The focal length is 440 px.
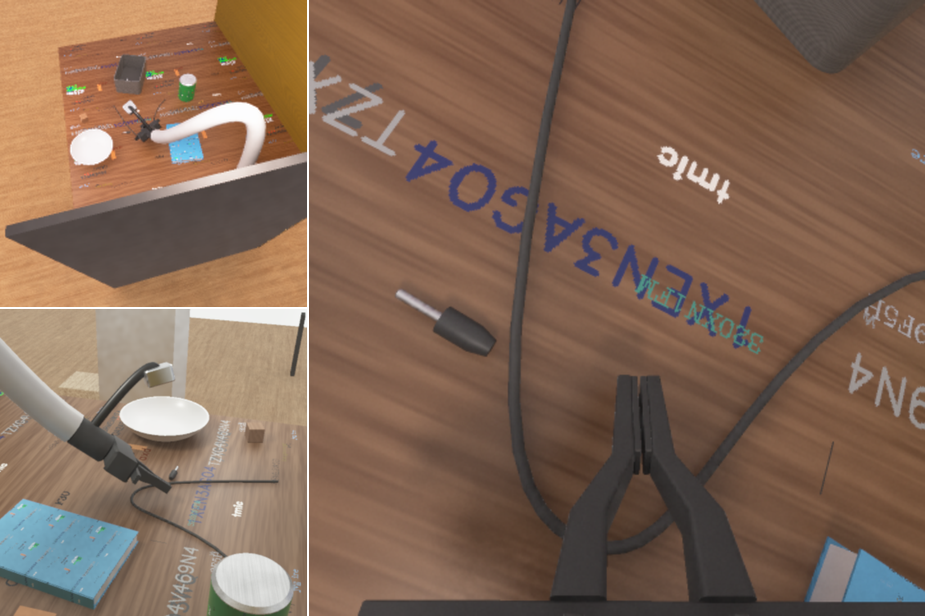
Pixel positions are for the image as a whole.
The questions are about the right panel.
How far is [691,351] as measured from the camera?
184 millimetres

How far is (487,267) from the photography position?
0.169 meters

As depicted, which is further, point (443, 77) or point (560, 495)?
point (443, 77)

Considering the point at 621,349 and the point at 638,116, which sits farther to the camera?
the point at 638,116

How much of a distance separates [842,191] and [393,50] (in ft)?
0.711

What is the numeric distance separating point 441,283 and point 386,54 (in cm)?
9.9

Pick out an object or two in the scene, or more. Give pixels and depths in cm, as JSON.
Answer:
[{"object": "plug", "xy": [453, 325], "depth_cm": 15.1}]

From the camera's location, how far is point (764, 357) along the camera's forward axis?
192 mm

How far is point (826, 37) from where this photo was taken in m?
0.225

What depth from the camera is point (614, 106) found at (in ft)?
0.659

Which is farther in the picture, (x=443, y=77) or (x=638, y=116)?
(x=638, y=116)

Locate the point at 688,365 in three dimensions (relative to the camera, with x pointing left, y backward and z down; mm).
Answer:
(-29, -182, 24)

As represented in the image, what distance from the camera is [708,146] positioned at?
0.210 m

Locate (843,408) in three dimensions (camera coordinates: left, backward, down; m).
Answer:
(-0.101, -0.197, 0.045)

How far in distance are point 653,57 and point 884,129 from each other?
135mm

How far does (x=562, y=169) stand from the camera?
18.7 cm

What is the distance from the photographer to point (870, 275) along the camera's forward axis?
8.57 inches

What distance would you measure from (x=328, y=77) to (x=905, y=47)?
306mm
